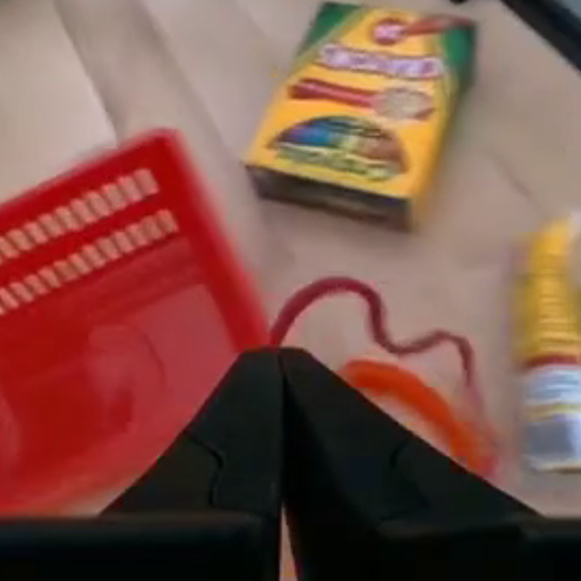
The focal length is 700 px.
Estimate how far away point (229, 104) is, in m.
0.346
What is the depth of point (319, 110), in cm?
29.6
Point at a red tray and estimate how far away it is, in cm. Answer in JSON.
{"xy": [39, 341], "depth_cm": 30.3}
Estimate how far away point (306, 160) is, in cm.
28.7
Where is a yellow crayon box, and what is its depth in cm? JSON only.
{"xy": [345, 149], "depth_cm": 28.4}
